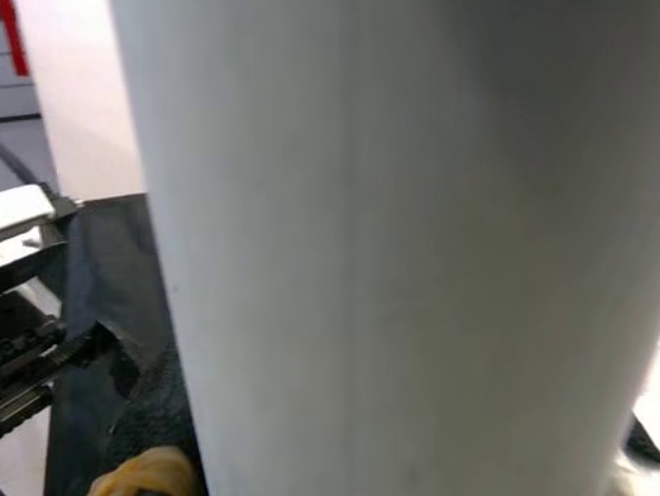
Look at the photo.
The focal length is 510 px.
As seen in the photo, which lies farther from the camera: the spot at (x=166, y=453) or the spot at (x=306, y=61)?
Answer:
The spot at (x=166, y=453)
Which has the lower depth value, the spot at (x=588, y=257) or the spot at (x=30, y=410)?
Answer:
The spot at (x=588, y=257)
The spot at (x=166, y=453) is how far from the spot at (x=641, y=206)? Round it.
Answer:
Approximately 6 cm
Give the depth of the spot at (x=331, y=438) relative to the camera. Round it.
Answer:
Approximately 6 cm
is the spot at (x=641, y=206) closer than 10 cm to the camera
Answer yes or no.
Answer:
Yes
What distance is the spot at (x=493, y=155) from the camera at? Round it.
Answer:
Approximately 4 cm
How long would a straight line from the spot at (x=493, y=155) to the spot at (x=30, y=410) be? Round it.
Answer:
Approximately 23 cm
